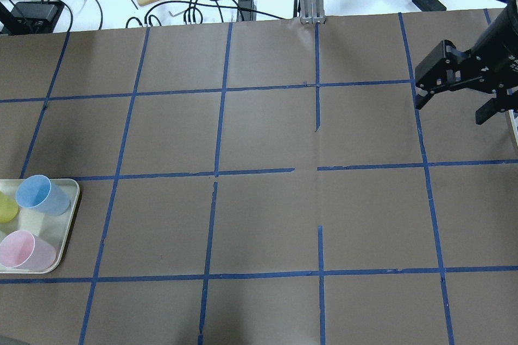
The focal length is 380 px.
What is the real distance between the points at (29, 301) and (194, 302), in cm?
35.2
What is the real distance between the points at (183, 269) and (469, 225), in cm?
61.4
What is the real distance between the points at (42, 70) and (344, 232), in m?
0.947
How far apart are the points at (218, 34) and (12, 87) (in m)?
0.580
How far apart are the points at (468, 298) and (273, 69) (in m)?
0.714
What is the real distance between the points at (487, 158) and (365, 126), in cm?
29.0
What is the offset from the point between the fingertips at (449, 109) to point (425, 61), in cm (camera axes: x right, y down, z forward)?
-5.8, -4.2, -8.3
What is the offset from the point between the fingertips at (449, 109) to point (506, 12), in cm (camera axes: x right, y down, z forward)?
0.3, -7.1, -14.8
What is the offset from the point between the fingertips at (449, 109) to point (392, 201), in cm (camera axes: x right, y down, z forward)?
-1.0, 14.9, 31.5
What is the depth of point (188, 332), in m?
0.749
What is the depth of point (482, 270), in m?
0.770
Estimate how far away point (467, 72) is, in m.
0.436
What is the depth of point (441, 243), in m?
0.798
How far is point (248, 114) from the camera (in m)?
0.955
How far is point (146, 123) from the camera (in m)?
0.962
